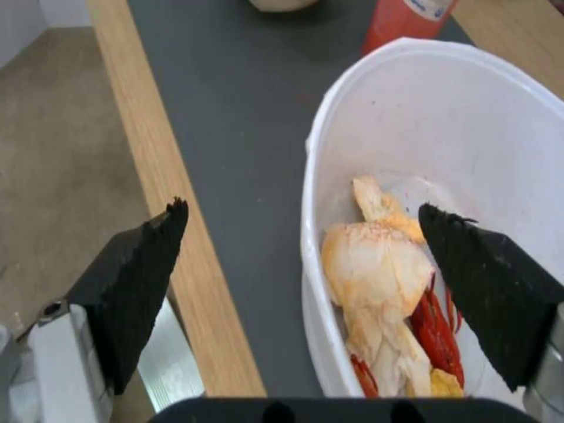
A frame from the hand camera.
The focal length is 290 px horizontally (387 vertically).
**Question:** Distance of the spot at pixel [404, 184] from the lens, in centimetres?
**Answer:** ~26.9 centimetres

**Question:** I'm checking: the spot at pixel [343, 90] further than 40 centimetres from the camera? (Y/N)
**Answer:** N

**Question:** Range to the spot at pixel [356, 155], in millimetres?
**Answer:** ~237 millimetres

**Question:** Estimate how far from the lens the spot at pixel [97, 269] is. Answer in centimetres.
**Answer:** ~8.2 centimetres

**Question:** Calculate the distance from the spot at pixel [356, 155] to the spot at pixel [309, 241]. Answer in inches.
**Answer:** ~5.1 inches

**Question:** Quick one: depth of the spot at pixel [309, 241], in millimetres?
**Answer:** ~125 millimetres

